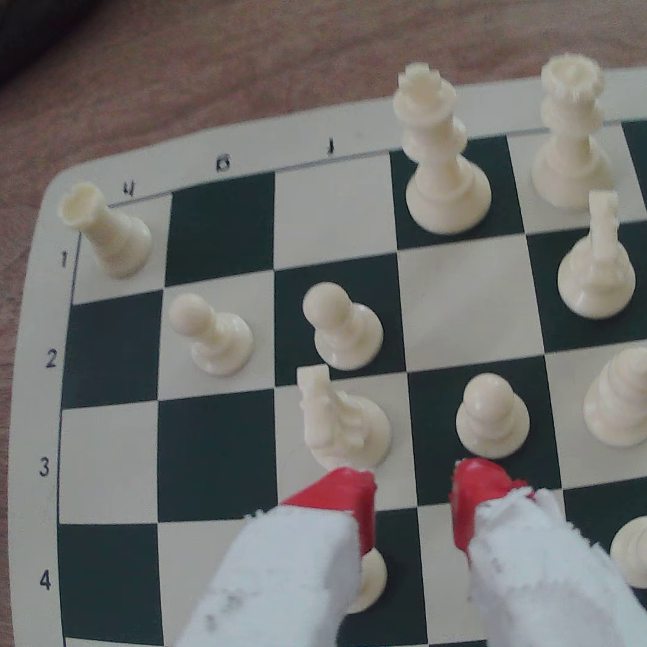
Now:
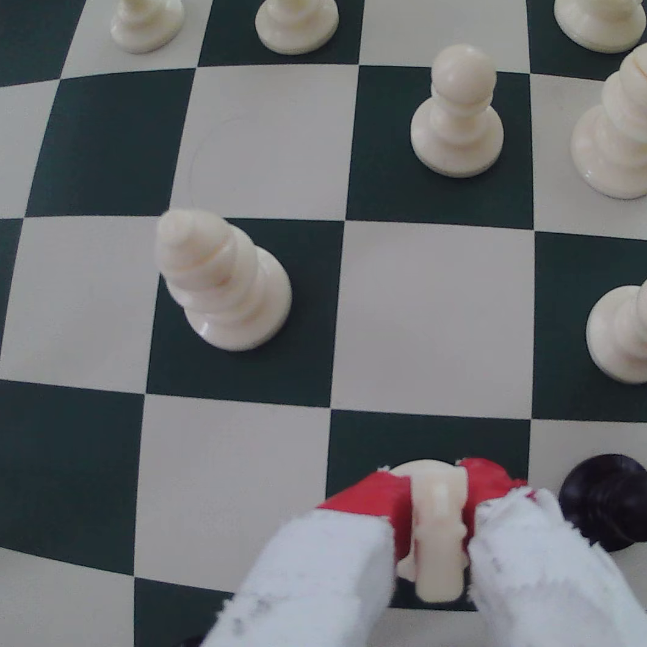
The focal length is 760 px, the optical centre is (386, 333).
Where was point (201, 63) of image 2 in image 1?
[277, 383]
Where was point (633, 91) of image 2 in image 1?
[618, 390]
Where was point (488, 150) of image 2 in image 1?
[519, 434]
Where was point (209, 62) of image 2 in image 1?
[283, 382]
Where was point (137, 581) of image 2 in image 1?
out of view
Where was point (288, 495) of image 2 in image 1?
out of view
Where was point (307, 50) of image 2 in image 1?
[363, 364]
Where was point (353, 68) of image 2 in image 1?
[403, 375]
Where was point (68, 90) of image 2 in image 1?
[169, 411]
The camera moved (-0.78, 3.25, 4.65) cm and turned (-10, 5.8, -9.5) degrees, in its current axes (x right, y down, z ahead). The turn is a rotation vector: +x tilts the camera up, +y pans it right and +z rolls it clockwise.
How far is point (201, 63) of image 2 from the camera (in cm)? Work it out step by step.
Match in image 1: (277, 383)
Lens distortion: too large to triangulate
Estimated depth ≈ 15.7 cm
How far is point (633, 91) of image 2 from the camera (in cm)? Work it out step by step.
Match in image 1: (618, 390)
Lens distortion: too large to triangulate
Estimated depth ≈ 11.7 cm
